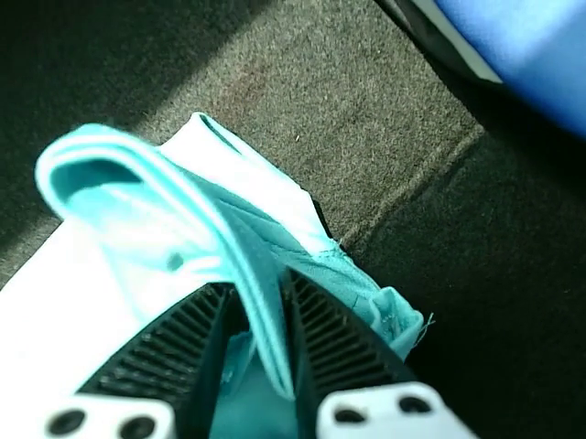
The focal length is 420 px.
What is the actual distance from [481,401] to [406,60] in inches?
5.34

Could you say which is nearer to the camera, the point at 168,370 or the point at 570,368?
the point at 168,370

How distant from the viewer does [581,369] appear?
16.2 cm

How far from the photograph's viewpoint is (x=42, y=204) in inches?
6.59

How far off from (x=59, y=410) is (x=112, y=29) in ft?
0.463

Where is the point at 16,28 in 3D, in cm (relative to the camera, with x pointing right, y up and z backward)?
(-10.5, 7.3, -16.3)

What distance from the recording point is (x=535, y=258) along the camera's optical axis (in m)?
0.160

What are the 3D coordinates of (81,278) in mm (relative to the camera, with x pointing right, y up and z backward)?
(-77, -25, -161)

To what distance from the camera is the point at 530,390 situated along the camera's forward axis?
0.163 metres

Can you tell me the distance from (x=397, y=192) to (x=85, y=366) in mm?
138

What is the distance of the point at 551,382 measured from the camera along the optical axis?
0.534ft

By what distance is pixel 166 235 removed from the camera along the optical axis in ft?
0.420

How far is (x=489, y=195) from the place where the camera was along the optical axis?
15.9 centimetres

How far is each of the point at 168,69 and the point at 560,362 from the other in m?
0.190

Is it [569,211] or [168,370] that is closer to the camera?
[168,370]

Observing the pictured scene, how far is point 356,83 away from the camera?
0.522ft
